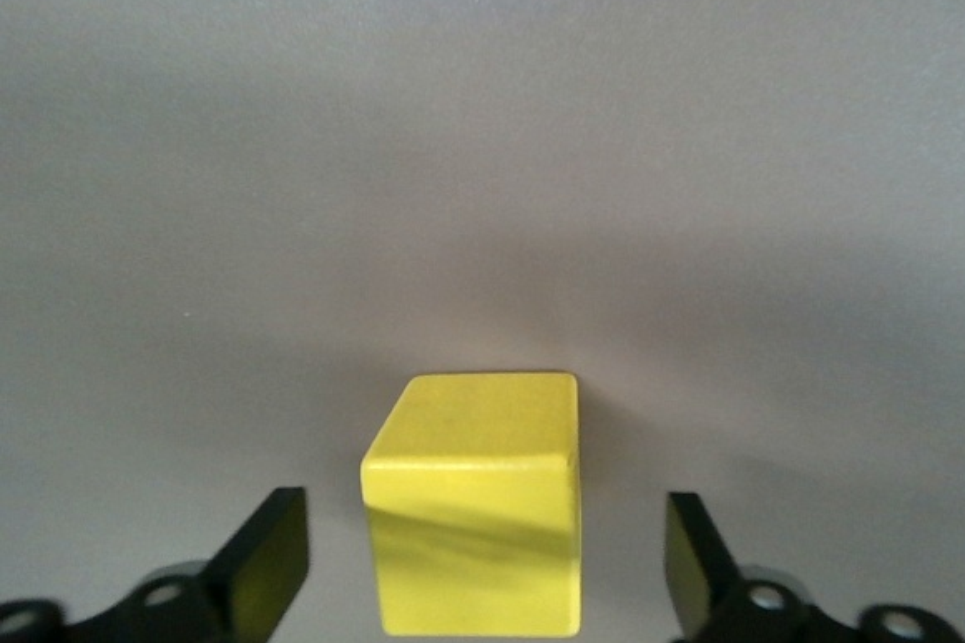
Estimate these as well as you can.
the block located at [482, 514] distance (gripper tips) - 2.0 cm
